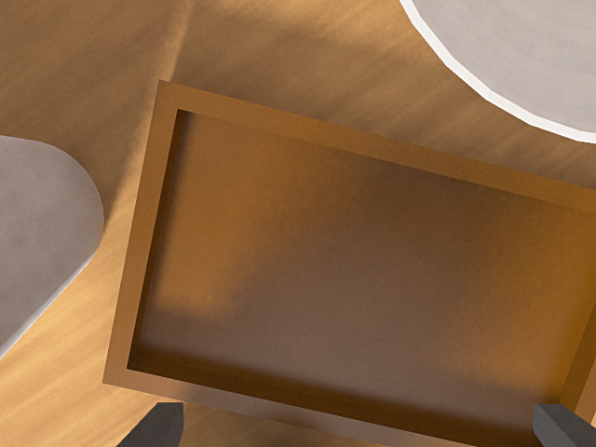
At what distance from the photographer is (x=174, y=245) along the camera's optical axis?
0.19 meters

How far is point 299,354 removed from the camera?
0.661 ft

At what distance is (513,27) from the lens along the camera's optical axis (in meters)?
0.17

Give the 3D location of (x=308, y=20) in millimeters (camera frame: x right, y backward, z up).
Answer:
(4, -180, 73)

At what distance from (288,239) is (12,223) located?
0.10m

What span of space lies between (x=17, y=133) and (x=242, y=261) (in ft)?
0.32

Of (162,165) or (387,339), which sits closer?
(162,165)

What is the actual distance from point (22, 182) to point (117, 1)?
3.20 inches

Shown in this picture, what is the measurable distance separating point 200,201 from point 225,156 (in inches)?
0.77

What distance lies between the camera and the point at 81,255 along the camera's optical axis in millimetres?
169

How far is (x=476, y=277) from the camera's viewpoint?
196 millimetres

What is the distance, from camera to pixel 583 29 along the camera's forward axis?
176 mm

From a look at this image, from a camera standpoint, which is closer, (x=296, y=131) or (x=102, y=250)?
(x=296, y=131)

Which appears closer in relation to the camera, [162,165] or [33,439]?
[162,165]

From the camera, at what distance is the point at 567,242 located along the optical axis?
19.3cm

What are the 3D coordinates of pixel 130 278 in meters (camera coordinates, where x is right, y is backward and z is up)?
(-0.061, -0.183, -0.020)

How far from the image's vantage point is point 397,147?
0.17 metres

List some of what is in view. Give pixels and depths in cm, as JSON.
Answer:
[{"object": "tray", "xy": [352, 280], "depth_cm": 19.6}]
